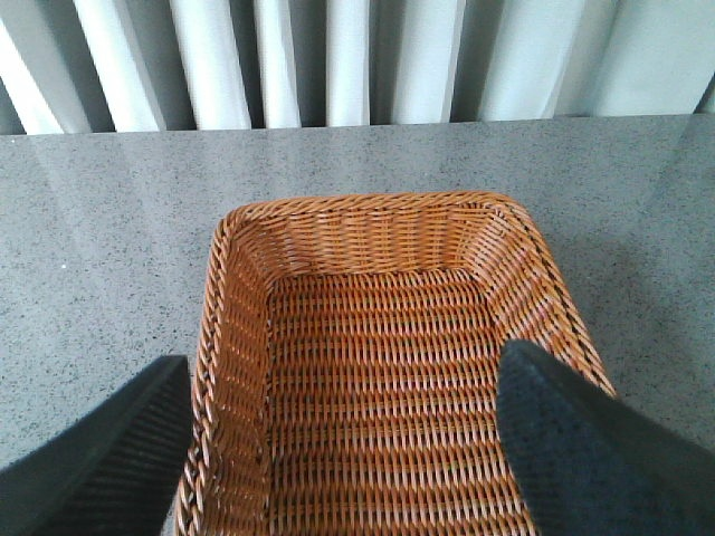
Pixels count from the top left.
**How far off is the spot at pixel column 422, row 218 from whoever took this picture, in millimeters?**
443 millimeters

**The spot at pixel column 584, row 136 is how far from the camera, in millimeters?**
634 millimeters

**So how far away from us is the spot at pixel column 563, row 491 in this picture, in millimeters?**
85 millimeters

